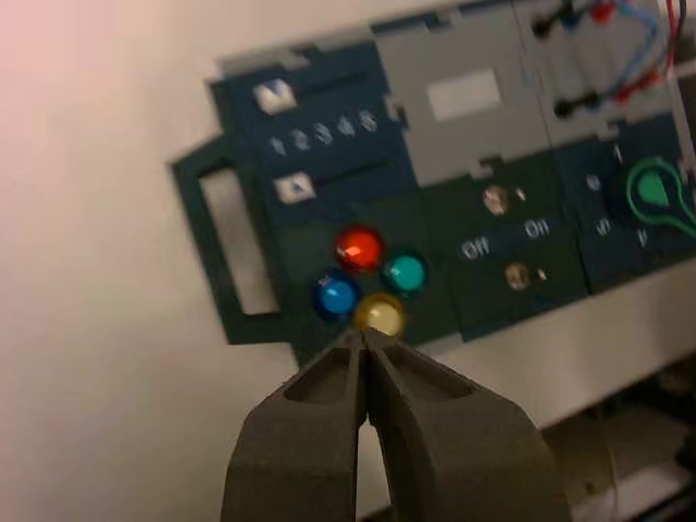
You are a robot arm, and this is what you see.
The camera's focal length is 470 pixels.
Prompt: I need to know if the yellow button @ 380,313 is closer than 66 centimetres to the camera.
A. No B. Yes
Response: B.

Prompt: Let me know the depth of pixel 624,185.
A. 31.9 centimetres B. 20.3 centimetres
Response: A.

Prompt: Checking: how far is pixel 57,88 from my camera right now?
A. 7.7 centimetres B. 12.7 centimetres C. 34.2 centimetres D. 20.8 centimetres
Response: C.

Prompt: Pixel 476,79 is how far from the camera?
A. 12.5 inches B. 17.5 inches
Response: A.

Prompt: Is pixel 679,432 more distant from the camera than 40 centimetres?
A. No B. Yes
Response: B.

